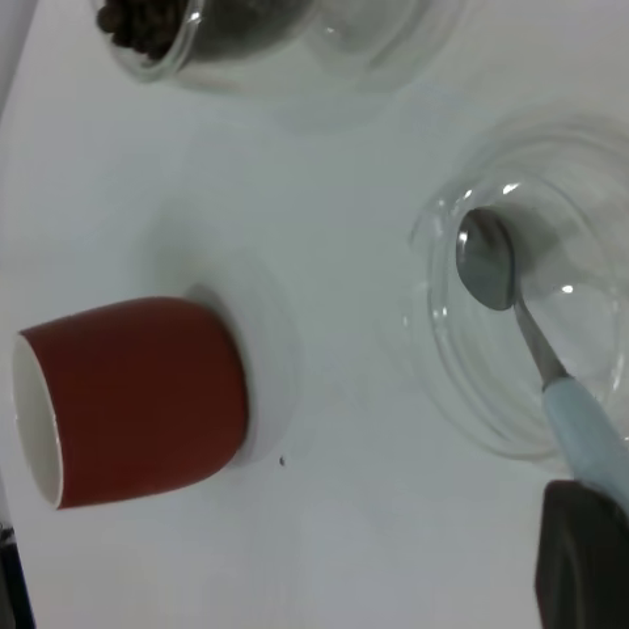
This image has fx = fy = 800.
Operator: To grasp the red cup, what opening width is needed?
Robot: 11.2 centimetres
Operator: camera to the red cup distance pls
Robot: 33.6 centimetres
